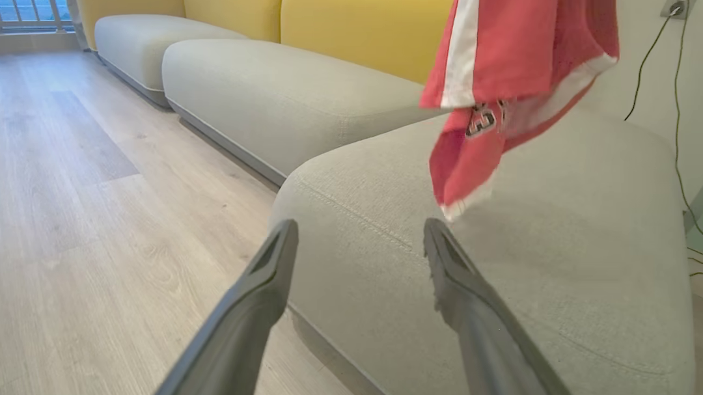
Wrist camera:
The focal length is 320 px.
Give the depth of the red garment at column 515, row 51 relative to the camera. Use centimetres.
Depth: 23 centimetres.
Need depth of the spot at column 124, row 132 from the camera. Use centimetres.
136 centimetres, roughly.
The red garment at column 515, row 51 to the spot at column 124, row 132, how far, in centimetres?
About 157 centimetres apart.
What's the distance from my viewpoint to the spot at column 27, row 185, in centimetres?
About 97 centimetres from the camera.
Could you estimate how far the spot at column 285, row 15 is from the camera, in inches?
Roughly 64 inches.
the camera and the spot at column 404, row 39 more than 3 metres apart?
No
